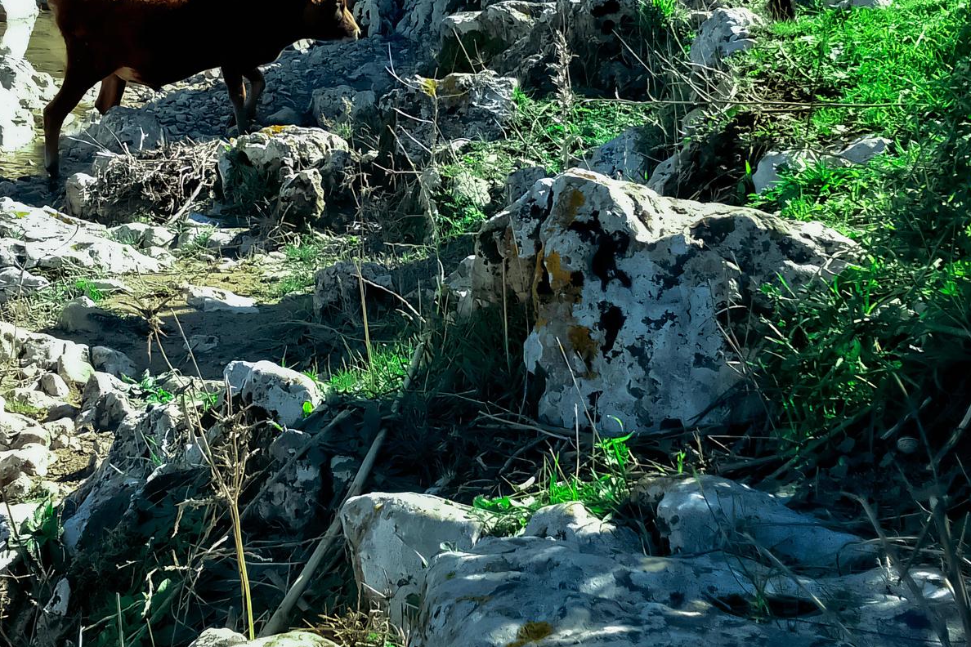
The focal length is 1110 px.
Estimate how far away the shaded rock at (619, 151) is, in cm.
519.1
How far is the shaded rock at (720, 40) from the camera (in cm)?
521.9
